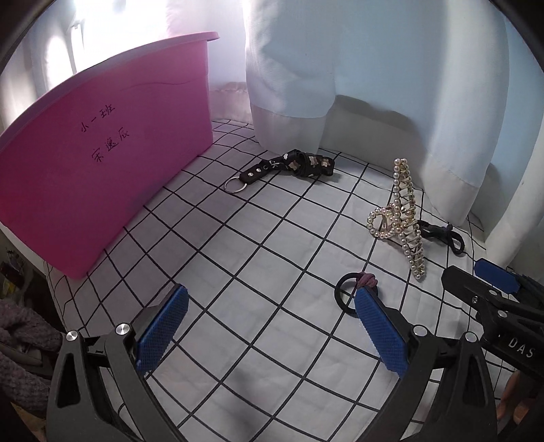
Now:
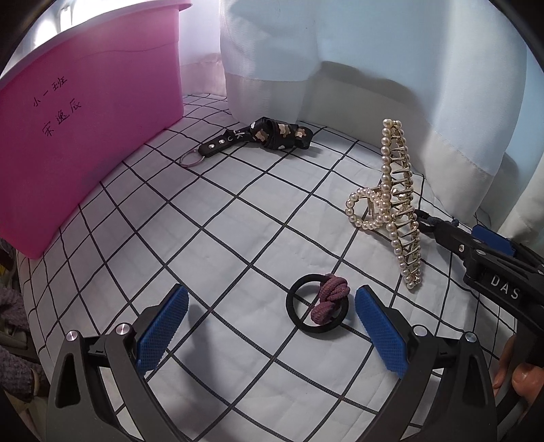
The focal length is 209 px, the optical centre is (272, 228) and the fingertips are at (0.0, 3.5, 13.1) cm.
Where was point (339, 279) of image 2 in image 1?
[369, 275]
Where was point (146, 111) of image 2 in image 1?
[184, 140]
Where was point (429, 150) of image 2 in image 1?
[426, 170]
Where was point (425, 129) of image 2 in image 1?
[423, 153]
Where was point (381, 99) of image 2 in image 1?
[387, 128]
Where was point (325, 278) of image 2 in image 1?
[360, 275]
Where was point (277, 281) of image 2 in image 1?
[326, 281]
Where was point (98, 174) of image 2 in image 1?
[142, 199]
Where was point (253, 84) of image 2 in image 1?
[283, 119]
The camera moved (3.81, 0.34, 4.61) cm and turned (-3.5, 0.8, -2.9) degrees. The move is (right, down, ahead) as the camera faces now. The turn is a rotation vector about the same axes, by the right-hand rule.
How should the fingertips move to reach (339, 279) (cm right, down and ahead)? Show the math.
Same point in image 1: (369, 275)
Lens distortion: too large to triangulate
Estimated depth ~ 11.3 cm
Right of the camera ~ 3.8 cm
Down from the camera ~ 2.9 cm
From the fingertips = (right, down, depth) - fingertips = (3.8, 2.9, 11.3) - (0.0, 3.5, 13.1) = (3.8, -0.6, -1.8) cm
Between the fingers? maybe
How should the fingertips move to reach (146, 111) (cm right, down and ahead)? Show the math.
Same point in image 1: (184, 140)
Lens distortion: too large to triangulate
Estimated depth ~ 19.2 cm
Right of the camera ~ -15.4 cm
Down from the camera ~ -14.4 cm
From the fingertips = (right, down, depth) - fingertips = (-15.4, -14.4, 19.2) - (0.0, 3.5, 13.1) = (-15.4, -17.9, 6.1) cm
Between the fingers? no
